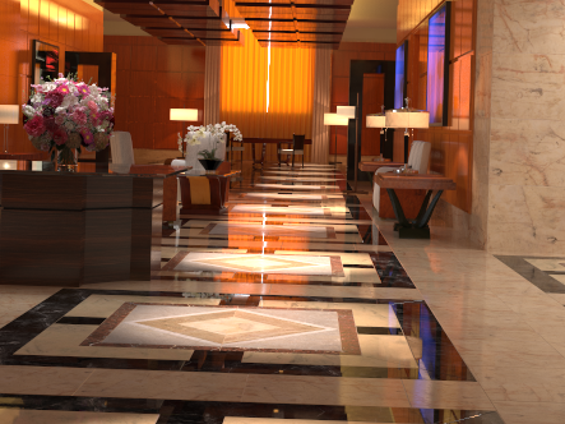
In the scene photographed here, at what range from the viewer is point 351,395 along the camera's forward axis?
15.1 ft

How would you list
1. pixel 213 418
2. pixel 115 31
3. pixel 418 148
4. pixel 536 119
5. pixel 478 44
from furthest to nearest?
pixel 115 31 → pixel 418 148 → pixel 478 44 → pixel 536 119 → pixel 213 418

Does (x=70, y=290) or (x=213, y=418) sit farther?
(x=70, y=290)

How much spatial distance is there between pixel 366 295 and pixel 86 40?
2006cm

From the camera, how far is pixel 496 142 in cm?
1018

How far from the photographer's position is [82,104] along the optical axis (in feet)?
25.3

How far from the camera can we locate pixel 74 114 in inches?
301

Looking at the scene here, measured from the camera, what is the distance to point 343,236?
36.7 feet

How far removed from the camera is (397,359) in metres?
5.34

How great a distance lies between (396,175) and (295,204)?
13.6 ft

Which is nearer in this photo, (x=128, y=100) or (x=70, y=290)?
(x=70, y=290)

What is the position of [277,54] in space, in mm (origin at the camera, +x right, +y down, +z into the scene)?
(-157, -4847, 34536)

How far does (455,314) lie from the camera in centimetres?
667

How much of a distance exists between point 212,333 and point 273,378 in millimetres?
1034

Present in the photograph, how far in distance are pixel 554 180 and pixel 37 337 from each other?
5.94 meters

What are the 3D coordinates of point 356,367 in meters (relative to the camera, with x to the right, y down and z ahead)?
(0.33, 0.69, 5.14)

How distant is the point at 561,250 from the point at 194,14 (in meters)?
13.9

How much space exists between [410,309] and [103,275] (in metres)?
2.09

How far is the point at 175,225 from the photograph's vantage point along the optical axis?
11.9 meters

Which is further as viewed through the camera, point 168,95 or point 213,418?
point 168,95

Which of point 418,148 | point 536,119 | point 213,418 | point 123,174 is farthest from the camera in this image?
point 418,148

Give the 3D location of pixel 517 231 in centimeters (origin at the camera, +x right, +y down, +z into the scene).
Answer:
(212, 18, 1024)

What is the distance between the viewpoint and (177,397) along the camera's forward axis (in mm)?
4479
